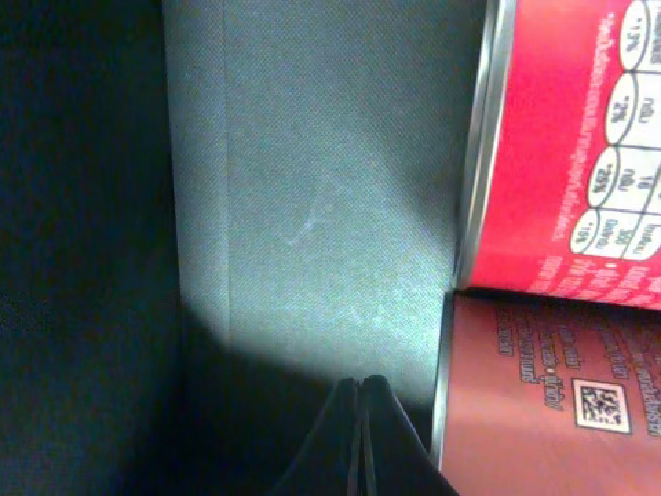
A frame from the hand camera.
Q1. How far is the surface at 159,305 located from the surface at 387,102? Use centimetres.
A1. They're about 9.6 centimetres apart.

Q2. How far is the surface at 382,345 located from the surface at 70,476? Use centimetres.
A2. They're about 9.2 centimetres apart.

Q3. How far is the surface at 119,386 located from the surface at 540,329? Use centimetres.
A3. They're about 11.6 centimetres apart.

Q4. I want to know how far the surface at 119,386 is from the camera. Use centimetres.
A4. 13.4 centimetres.

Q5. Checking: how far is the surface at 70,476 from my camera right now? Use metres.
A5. 0.119 metres from the camera.

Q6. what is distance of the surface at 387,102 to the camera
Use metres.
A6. The depth is 0.122 metres.

